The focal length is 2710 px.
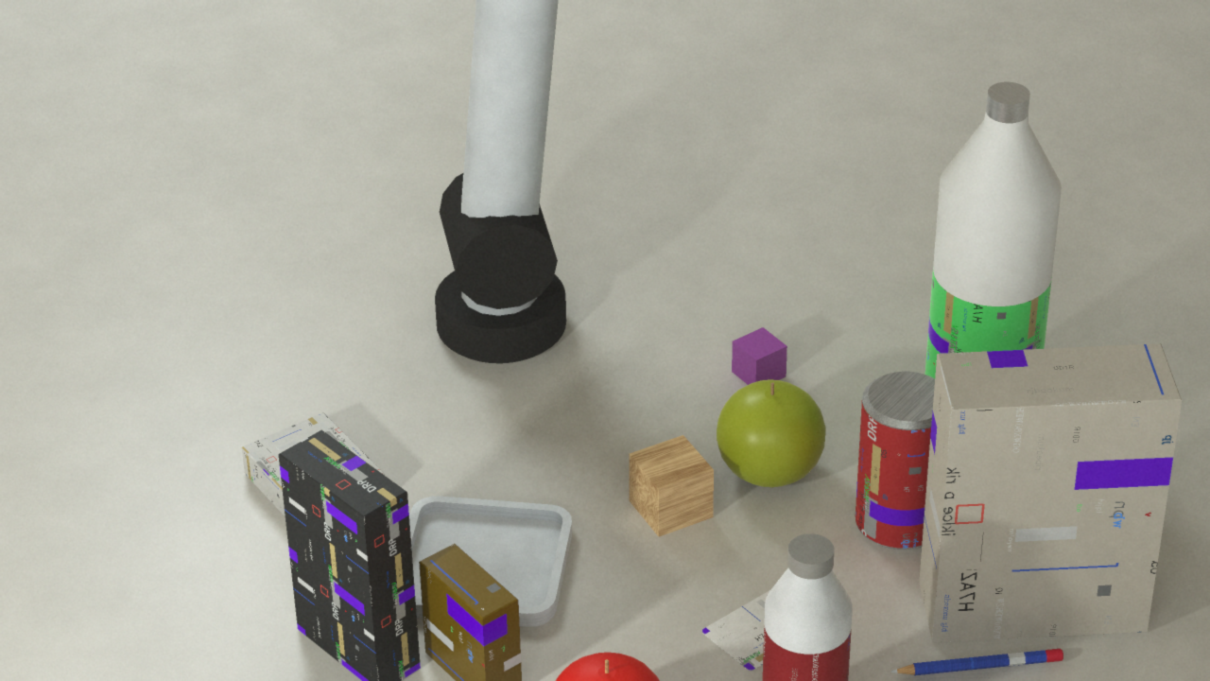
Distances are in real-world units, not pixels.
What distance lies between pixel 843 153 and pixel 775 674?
29.25 inches

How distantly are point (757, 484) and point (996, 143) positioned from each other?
1.047ft

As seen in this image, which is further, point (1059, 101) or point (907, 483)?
point (1059, 101)

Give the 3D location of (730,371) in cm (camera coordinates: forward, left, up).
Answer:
(217.8, -10.1, -2.5)

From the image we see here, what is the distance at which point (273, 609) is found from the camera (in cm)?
196.2

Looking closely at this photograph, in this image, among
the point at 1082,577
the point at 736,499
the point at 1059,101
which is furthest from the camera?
the point at 1059,101

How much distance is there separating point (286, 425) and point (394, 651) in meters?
0.31

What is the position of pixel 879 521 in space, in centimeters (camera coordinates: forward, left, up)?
(199.0, -20.2, -13.3)

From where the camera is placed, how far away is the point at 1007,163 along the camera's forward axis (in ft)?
6.33

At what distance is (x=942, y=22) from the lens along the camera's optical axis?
8.554 ft

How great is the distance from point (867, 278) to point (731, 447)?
12.08 inches

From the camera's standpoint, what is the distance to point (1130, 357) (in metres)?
1.84

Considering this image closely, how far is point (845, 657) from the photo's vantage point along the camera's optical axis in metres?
1.80

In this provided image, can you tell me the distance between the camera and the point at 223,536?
2.03 m

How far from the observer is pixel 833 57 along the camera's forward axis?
255.9 centimetres

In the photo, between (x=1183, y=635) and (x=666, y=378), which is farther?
(x=666, y=378)

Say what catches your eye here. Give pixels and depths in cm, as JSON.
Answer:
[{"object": "bottle", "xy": [994, 236], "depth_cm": 194.7}]

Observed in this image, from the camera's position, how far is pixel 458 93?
8.255ft
